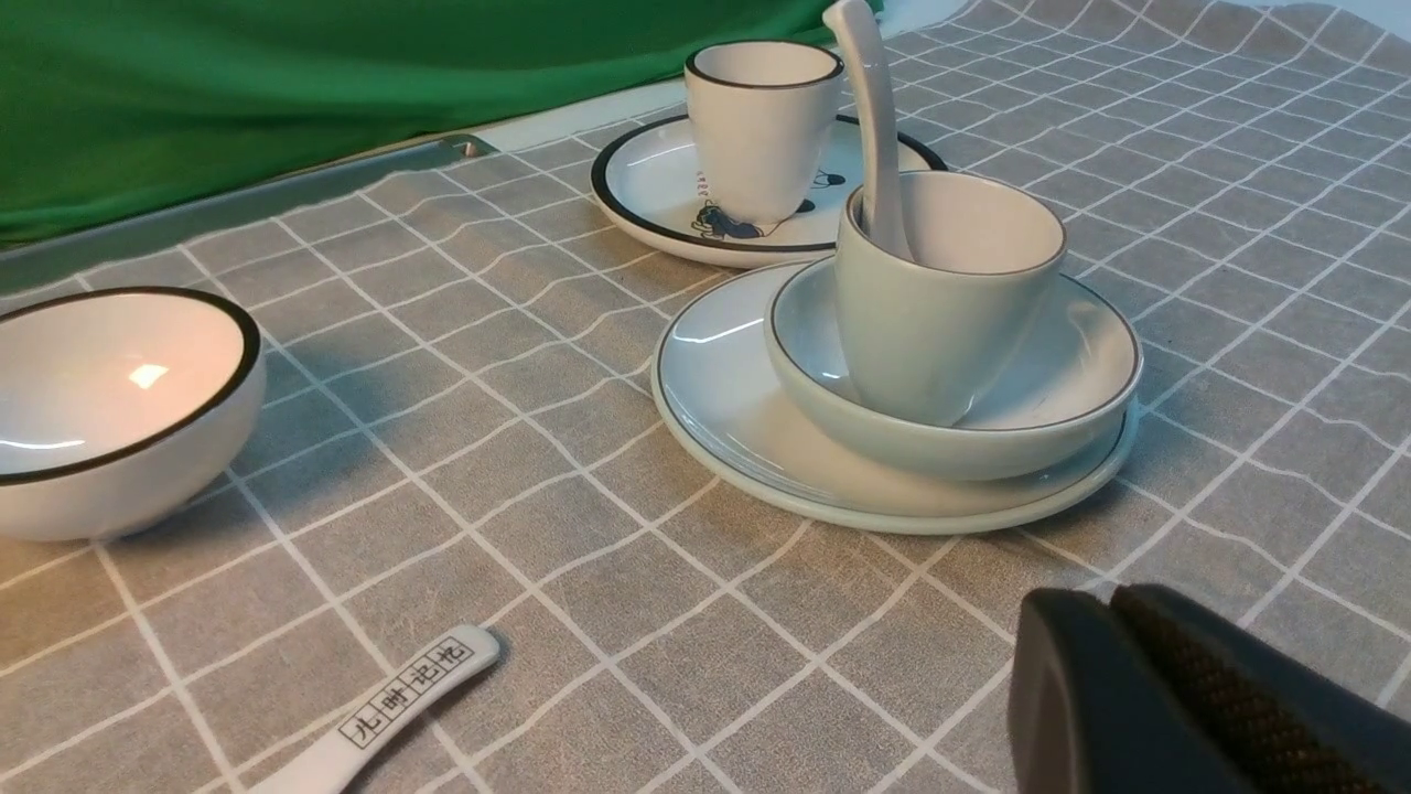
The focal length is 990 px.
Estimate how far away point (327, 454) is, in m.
0.38
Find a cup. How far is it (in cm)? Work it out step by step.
Position in the image: (756, 139)
Edges: (692, 133), (830, 133)
Apparent size = 830 − 692 = 138 px
Actual size ≈ 6.8 cm
Depth = focal length × actual size ÷ apparent size = 990 × 6.8 ÷ 138 = 48.8 cm
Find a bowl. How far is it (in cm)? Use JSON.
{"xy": [129, 362], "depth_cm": 36.4}
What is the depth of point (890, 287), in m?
0.32
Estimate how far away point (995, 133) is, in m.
0.65
